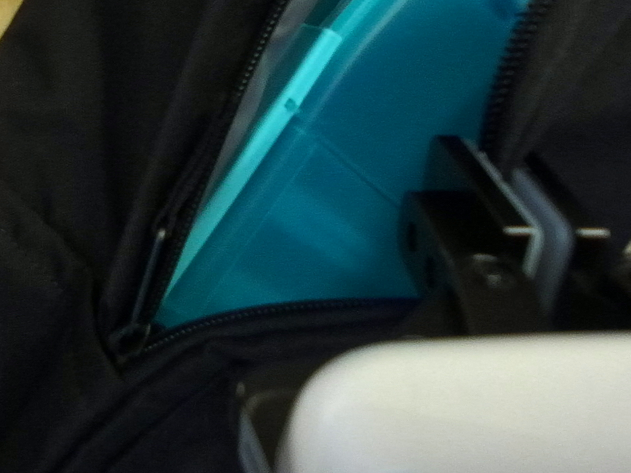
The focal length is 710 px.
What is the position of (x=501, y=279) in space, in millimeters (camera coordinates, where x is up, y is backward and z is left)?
(-6, -120, -29)

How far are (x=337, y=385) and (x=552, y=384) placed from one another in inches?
0.89

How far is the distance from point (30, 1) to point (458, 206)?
0.18 metres

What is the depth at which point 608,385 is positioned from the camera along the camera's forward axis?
0.08m

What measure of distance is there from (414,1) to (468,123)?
0.05 meters

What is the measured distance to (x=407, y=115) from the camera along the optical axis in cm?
24.6

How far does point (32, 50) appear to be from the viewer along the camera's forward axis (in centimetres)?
24.1

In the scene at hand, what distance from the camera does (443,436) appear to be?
75mm

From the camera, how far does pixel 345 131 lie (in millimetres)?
233

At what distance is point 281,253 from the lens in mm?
232

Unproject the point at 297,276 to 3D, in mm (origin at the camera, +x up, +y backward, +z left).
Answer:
(-13, -237, 6)

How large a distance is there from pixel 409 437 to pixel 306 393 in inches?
0.51

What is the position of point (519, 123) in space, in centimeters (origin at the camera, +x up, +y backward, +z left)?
(2.2, -14.6, -3.9)

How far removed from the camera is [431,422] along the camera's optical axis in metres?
0.08

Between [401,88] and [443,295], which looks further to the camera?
[401,88]

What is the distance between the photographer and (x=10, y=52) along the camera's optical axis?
0.24m

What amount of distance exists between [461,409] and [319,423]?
14mm

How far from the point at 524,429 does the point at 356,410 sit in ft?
0.05

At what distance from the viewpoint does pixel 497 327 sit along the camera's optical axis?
0.359ft
